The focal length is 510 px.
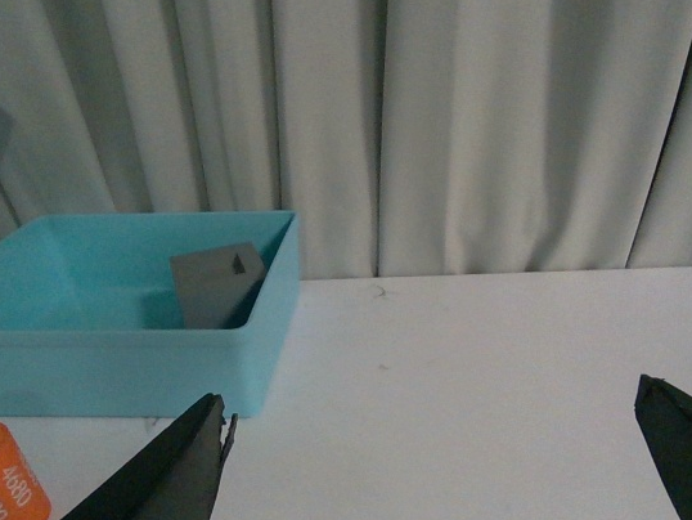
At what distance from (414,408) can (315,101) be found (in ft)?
1.066

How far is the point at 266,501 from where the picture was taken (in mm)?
380

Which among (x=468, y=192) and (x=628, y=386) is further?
(x=468, y=192)

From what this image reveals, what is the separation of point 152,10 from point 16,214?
305 millimetres

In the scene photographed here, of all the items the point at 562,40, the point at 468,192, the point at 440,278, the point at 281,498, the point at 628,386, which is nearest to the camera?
the point at 281,498

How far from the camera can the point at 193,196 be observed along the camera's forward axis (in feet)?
2.014

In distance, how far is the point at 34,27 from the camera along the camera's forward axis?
1.710ft

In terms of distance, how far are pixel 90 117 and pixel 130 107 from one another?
0.069 meters

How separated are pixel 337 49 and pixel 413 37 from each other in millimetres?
76

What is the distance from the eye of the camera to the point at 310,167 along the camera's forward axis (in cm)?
58.0

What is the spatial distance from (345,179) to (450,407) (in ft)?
0.922

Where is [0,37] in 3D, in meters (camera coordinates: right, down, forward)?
(-0.337, -0.217, 0.523)

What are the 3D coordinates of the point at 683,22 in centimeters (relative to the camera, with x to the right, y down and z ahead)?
(32.0, -22.5, 47.7)

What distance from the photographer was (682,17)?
47.5 cm

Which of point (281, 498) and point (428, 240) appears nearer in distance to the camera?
point (281, 498)

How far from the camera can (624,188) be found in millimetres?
579

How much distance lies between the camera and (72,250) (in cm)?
64.2

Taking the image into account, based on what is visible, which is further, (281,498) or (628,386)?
(628,386)

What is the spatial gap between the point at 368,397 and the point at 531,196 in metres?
0.314

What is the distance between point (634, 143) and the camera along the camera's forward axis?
1.795 feet

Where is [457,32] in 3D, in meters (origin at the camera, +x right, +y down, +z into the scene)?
(0.107, -0.217, 0.493)

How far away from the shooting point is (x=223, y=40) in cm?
50.5

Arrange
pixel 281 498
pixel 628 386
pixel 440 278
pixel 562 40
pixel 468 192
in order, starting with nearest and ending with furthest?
pixel 281 498
pixel 628 386
pixel 562 40
pixel 468 192
pixel 440 278
